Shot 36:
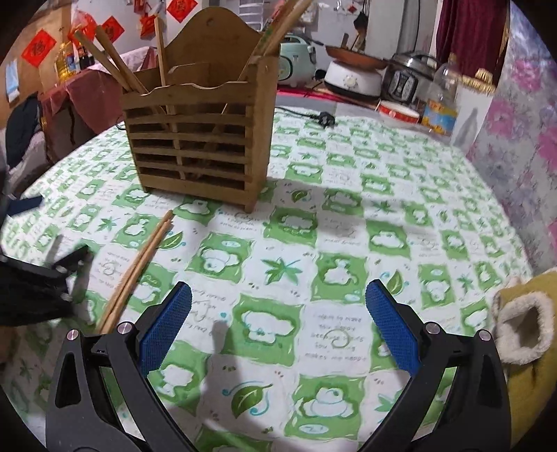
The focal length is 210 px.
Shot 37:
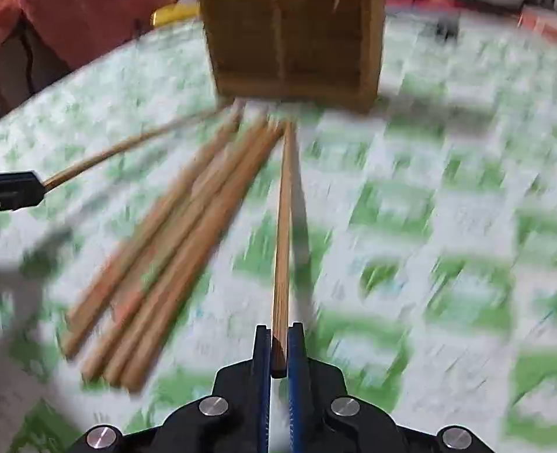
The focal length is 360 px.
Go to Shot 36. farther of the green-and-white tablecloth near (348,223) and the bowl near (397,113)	the bowl
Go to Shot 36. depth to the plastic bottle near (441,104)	40.9 cm
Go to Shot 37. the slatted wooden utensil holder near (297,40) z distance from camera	25.5 cm
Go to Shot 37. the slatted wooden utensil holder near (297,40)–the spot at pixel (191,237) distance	17.6 cm
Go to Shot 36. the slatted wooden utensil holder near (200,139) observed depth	16.0 cm
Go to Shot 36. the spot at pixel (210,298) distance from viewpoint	13.6 cm
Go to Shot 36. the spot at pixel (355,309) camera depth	13.4 cm
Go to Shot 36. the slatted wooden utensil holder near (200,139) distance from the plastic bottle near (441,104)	64.1 cm
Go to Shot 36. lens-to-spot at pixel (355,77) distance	58.6 cm
